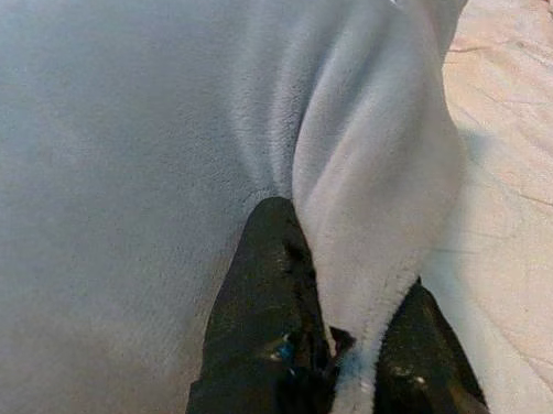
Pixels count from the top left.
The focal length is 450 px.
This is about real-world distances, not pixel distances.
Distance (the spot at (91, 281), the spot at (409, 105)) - 7.3 centimetres
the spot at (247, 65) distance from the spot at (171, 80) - 1.8 centimetres
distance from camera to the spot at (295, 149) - 9.7 centimetres
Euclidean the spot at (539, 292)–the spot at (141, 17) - 25.9 centimetres
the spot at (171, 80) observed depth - 10.3 centimetres
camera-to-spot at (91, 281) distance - 8.2 centimetres
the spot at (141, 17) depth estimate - 10.8 centimetres
